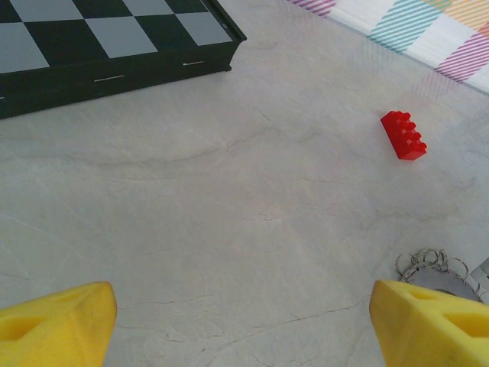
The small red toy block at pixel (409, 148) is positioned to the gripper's right.
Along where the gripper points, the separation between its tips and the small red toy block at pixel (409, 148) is 28 cm.
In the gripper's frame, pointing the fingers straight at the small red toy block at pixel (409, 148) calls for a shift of 21 cm right and 5 cm down.
